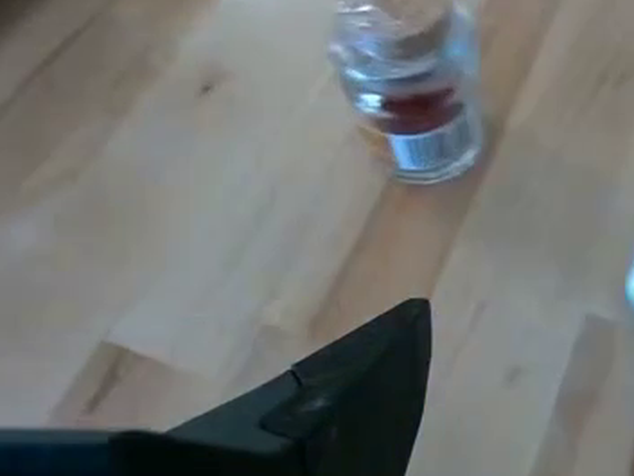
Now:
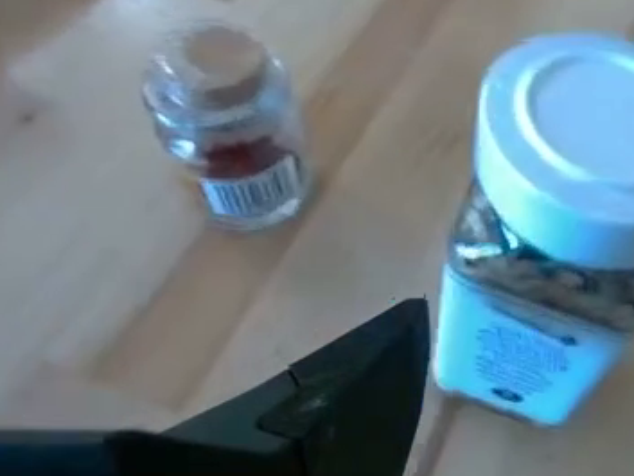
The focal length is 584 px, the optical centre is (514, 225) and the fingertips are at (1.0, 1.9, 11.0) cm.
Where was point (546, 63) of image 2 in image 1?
out of view
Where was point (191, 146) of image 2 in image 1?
[377, 99]
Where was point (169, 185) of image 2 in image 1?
[351, 142]
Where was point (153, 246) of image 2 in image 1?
[343, 205]
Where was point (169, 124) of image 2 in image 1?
[361, 78]
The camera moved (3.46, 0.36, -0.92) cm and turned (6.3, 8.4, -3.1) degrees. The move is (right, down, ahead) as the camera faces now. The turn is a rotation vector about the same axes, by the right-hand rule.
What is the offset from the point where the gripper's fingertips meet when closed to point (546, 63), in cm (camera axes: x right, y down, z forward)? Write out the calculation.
In image 1: out of view, so can't triangulate
Depth ~ 10.1 cm
Right of the camera = (x - centre x) * depth / focal length = (546 - 514) * 10.1 / 584 = 0.6 cm
Down from the camera = (y - centre y) * depth / focal length = (63 - 225) * 10.1 / 584 = -2.8 cm
Offset = (right, down, depth) - fingertips = (0.6, -2.8, 10.1) - (1.0, 1.9, 11.0) = (-0.4, -4.7, -0.9) cm
Between the fingers? no
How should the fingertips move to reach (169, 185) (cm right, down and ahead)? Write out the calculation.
In image 1: (351, 142)
Lens distortion: small
With the camera's turn undone = (351, 142) rotated by (-6.3, -8.4, 3.1) degrees = (260, 193)
Parallax in x = 260 - 169 = 91 px
Pixels from centre = 260 - 514 = -254 px
Depth = (focal length * move right - pixels from centre * move ahead) / parallax = (584 * 3.46 - (-254) * (-0.92)) / 91 = (2020.64 - 233.68) / 91 = 1786.96 / 91 = 19.6 cm
Right of the camera ~ -11.7 cm
Down from the camera ~ -1.3 cm
Offset = (right, down, depth) - fingertips = (-11.7, -1.3, 19.6) - (1.0, 1.9, 11.0) = (-12.7, -3.2, 8.6) cm
Between the fingers? no
